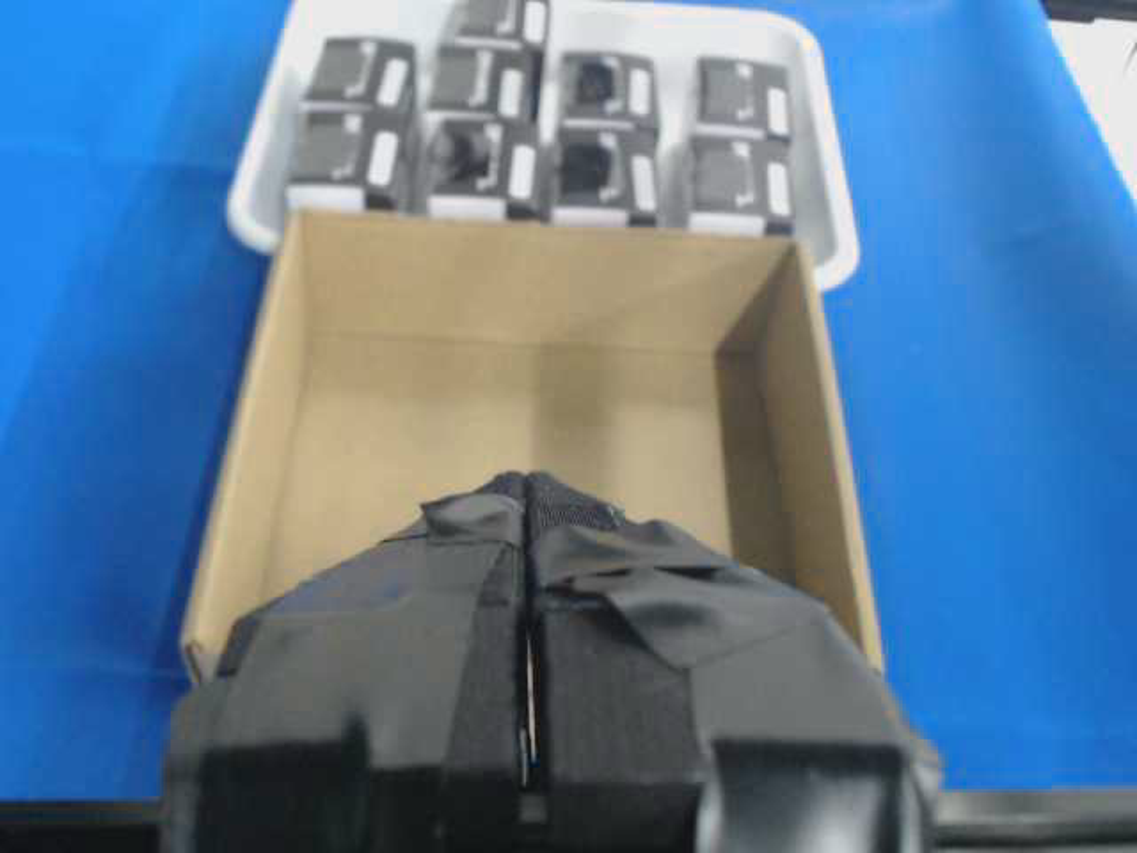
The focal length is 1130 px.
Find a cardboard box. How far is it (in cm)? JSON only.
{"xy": [432, 356], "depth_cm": 49.2}
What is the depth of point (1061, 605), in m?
0.429
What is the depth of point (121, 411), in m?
0.458
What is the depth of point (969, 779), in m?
0.381
